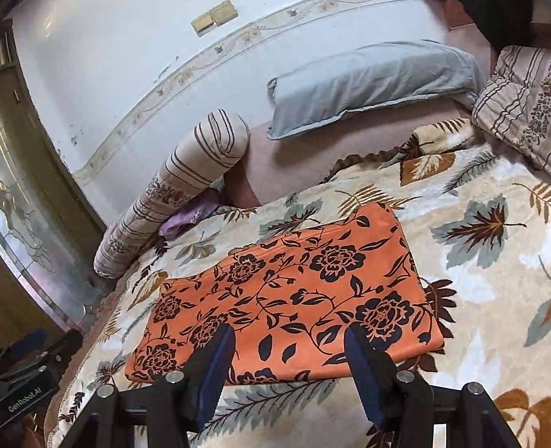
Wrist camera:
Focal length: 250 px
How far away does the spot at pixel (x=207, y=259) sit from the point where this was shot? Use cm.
The depth is 57.9 centimeters.
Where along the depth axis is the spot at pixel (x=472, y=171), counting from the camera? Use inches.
About 14.7 inches.
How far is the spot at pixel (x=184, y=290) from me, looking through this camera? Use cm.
About 46.9 centimeters from the camera.
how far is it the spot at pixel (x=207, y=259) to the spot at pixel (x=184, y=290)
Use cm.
That's roughly 12.2 centimeters.
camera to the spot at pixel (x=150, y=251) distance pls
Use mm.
Close to 785 millimeters.
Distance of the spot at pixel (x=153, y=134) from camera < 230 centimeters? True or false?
True
